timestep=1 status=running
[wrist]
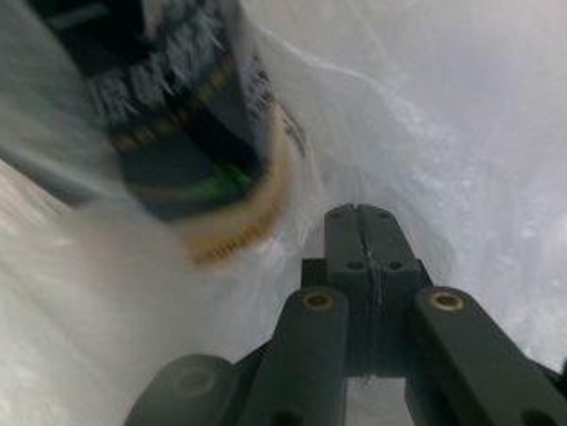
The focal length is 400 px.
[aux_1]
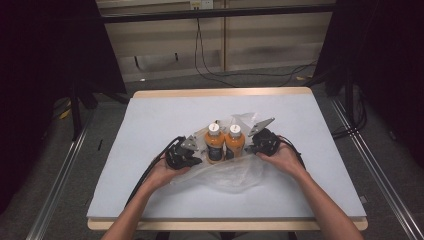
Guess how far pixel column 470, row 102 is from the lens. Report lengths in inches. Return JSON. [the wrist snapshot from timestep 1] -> {"answer_in": 5.7}
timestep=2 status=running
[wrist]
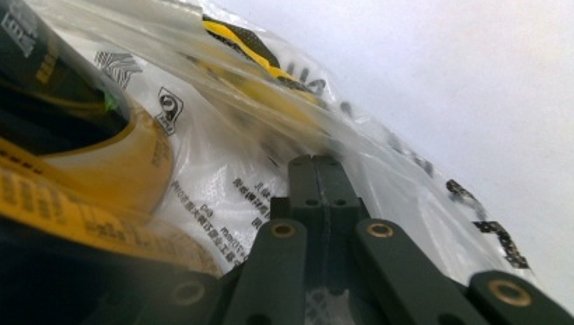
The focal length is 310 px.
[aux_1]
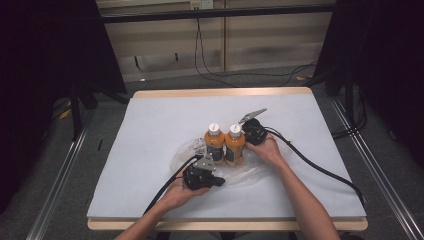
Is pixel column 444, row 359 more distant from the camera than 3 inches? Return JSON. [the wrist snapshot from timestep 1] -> {"answer": false}
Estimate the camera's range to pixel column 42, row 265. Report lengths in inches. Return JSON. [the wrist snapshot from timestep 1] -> {"answer_in": 4.4}
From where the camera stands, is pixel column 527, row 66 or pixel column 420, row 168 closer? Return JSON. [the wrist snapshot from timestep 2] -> {"answer": "pixel column 420, row 168"}
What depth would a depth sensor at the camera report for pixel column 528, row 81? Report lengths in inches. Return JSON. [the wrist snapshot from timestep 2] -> {"answer_in": 4.9}
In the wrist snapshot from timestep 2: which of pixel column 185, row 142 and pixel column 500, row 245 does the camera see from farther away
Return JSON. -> {"answer": "pixel column 185, row 142"}
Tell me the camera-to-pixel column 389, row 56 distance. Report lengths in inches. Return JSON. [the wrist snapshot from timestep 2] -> {"answer_in": 5.6}
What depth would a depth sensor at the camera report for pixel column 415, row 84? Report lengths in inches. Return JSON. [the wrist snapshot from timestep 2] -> {"answer_in": 5.2}
